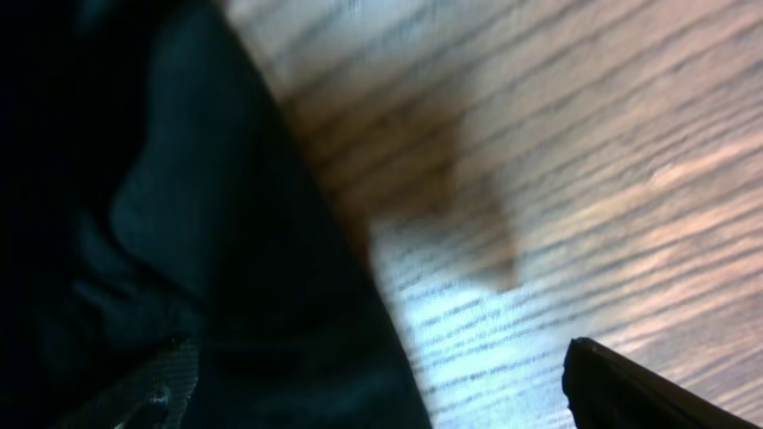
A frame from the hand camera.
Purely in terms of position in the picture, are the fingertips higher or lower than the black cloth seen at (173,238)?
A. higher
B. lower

B

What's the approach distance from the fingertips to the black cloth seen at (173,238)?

20 mm

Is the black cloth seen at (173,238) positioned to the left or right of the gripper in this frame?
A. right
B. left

B

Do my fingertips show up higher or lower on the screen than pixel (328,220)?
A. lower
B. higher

A

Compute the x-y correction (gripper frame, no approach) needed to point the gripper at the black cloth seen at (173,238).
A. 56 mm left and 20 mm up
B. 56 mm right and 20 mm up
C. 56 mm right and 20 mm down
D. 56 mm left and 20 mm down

A

